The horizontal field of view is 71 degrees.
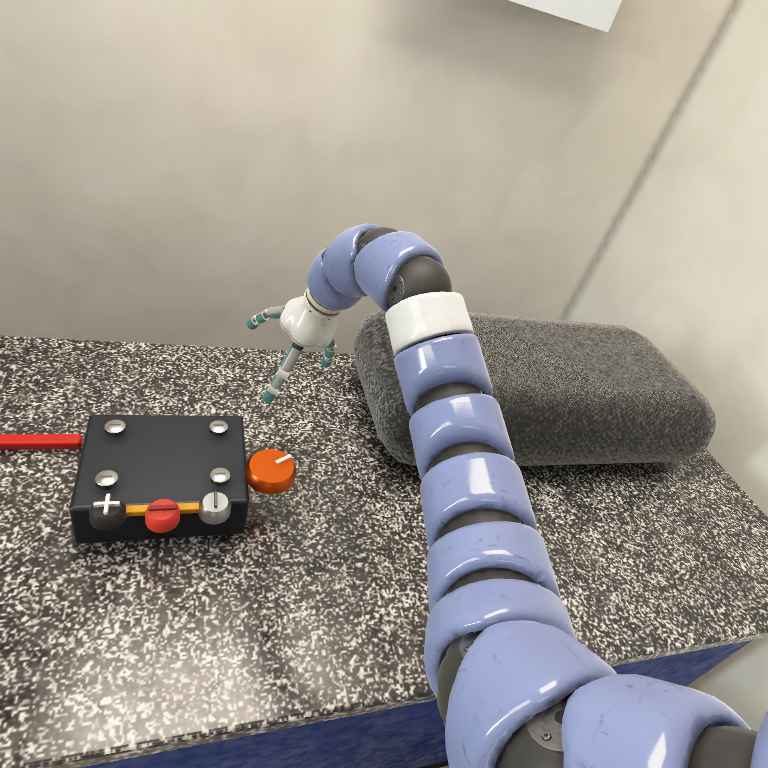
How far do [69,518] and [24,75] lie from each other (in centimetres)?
126.1

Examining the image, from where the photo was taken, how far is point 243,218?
1.860 metres

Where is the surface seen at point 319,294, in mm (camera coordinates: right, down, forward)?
(-89, -123, 741)

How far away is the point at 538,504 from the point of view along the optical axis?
4.113 ft

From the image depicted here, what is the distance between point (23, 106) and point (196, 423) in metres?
1.158

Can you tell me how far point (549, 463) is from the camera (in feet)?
4.195

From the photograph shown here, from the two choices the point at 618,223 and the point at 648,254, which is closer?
the point at 648,254

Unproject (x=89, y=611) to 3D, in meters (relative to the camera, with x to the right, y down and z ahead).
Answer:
(-0.457, 0.353, 0.833)

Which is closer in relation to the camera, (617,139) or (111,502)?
(111,502)

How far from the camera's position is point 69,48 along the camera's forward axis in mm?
1439

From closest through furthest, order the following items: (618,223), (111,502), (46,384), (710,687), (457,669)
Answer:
(457,669), (111,502), (46,384), (710,687), (618,223)

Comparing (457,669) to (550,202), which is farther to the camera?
(550,202)

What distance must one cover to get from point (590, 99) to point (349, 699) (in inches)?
77.74

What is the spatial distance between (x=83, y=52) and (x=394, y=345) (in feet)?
4.778

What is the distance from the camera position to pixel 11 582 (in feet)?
2.743

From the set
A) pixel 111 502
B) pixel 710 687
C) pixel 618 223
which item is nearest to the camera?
pixel 111 502

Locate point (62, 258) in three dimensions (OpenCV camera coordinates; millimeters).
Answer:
(-1078, -421, 1800)

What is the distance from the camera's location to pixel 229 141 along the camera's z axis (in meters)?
1.686

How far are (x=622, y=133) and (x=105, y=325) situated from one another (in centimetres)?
205.1

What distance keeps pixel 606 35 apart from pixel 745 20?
0.454 meters

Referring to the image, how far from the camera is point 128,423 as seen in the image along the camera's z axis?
100.4 cm

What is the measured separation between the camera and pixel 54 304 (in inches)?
74.78

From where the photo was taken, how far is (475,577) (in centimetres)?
43.2
